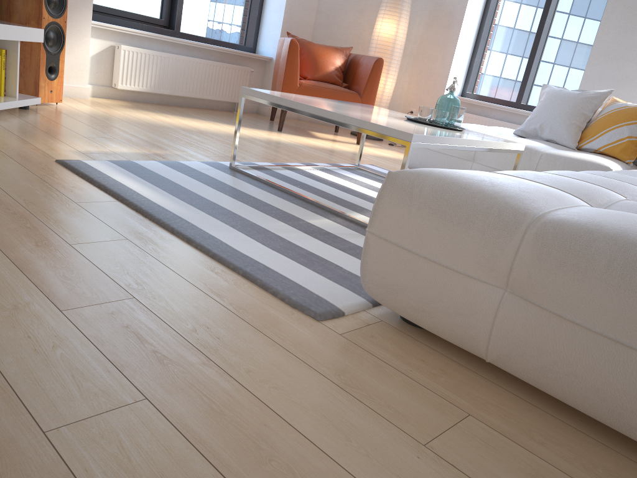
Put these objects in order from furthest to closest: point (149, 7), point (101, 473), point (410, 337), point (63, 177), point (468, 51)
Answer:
point (468, 51) > point (149, 7) > point (63, 177) > point (410, 337) > point (101, 473)

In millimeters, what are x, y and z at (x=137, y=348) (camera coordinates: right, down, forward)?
(-379, 228, 1153)

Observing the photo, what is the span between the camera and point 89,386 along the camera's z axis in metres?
1.00

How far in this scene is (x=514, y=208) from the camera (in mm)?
1261

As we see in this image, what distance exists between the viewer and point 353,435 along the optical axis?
1021 mm

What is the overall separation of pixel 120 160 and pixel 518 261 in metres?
2.09

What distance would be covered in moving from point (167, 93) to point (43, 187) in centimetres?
316

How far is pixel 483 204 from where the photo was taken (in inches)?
50.8

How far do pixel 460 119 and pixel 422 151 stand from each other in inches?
36.7

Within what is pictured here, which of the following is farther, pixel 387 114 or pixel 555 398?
pixel 387 114

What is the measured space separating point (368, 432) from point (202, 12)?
207 inches

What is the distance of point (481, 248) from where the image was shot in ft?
4.16

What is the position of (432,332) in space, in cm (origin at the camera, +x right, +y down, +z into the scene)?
(29, 24, 141)

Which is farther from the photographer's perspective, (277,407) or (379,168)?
(379,168)

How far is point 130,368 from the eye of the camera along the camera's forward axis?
1.08 metres

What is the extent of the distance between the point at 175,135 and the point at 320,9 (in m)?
2.97

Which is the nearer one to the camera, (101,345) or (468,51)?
(101,345)

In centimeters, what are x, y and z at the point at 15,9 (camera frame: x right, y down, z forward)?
(-192, -146, 349)

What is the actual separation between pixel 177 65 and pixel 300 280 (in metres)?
3.92

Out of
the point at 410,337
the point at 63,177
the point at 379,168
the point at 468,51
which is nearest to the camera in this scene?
the point at 410,337

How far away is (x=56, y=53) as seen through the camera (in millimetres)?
3701

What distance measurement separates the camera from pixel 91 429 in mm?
899

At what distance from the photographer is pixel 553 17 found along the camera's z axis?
5348 millimetres
